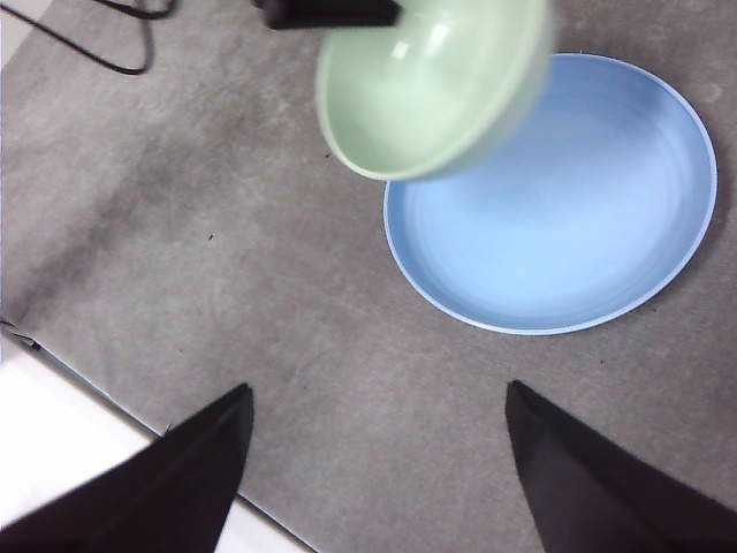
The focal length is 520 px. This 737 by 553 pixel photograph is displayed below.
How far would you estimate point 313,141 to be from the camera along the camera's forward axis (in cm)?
44.8

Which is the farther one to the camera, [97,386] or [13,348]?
[13,348]

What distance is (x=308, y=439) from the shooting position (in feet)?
1.14

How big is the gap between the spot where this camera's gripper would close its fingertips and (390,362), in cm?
22.7

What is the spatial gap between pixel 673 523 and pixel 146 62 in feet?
2.14

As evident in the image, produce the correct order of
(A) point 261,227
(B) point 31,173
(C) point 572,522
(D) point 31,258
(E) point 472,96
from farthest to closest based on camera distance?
(B) point 31,173 → (D) point 31,258 → (A) point 261,227 → (E) point 472,96 → (C) point 572,522

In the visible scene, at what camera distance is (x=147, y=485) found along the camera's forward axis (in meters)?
0.08

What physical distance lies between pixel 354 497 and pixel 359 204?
0.690ft

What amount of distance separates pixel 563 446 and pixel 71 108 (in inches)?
26.83

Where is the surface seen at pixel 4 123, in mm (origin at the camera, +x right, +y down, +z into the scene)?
(-468, -190, 650)

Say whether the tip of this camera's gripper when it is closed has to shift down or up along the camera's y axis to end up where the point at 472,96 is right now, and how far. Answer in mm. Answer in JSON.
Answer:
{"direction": "up", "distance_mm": 126}

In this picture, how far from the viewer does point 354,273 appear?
1.261 feet

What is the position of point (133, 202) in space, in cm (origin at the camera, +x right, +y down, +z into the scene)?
(-23.6, -7.0, 50.4)

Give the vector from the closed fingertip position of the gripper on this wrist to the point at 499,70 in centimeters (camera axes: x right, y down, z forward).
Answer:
(6.2, -13.5, 14.6)

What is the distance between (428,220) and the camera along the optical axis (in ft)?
1.22

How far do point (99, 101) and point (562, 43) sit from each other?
1.620 ft

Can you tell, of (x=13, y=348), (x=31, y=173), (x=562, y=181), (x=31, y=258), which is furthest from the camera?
(x=31, y=173)

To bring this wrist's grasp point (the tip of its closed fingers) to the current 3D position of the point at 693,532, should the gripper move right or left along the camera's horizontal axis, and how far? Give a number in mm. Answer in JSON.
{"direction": "right", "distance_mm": 39}

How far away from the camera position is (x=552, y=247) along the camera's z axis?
33.3 cm

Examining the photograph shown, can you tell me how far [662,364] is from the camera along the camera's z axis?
29.0 centimetres

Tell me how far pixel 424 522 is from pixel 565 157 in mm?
252

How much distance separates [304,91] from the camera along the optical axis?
475mm

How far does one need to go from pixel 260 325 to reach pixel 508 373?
18.8 centimetres

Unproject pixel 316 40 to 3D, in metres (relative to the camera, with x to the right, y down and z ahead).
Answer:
(-0.058, -0.222, 0.494)

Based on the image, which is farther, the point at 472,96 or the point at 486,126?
the point at 472,96

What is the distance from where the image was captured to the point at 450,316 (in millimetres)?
346

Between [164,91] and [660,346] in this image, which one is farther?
[164,91]
